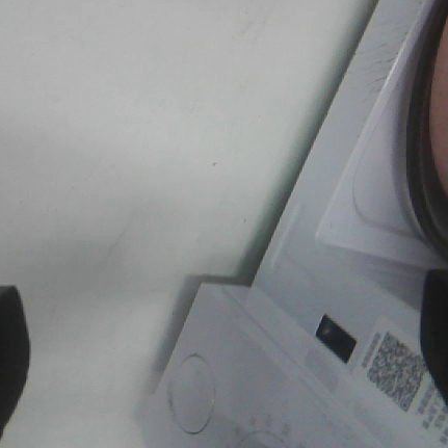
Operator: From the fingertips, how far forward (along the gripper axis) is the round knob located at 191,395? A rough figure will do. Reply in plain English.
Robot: Around 4 inches to go.
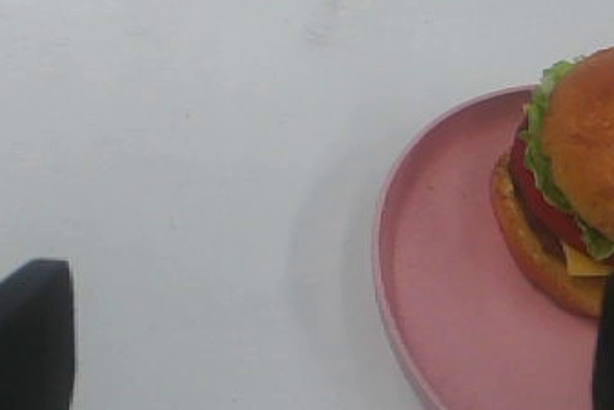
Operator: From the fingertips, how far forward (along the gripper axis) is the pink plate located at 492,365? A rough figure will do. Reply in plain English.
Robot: Around 8 inches to go.
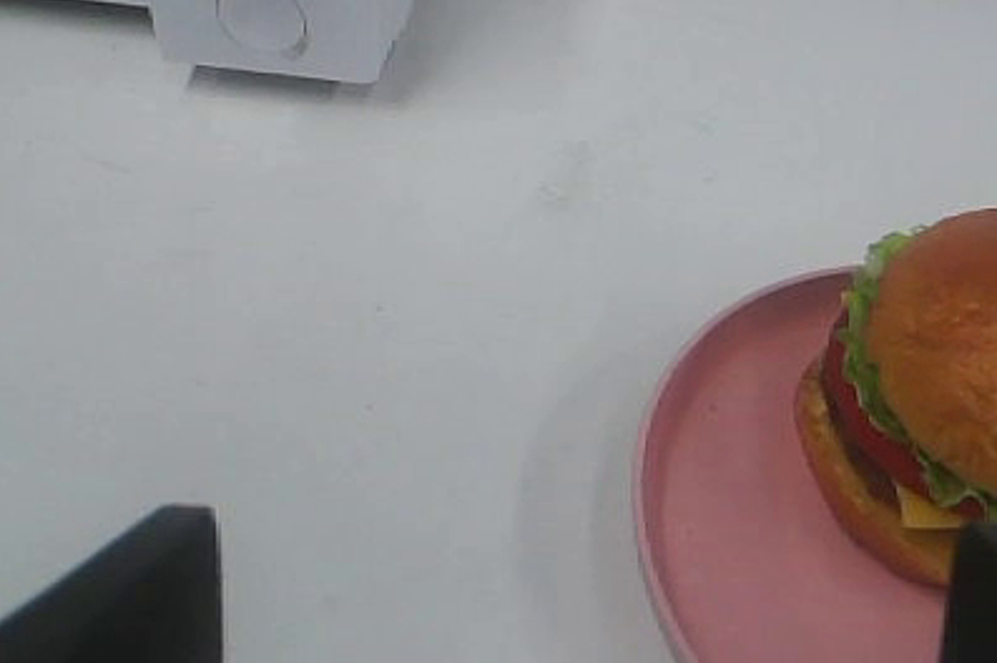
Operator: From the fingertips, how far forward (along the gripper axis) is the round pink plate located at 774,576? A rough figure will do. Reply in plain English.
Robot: Around 9 inches to go.
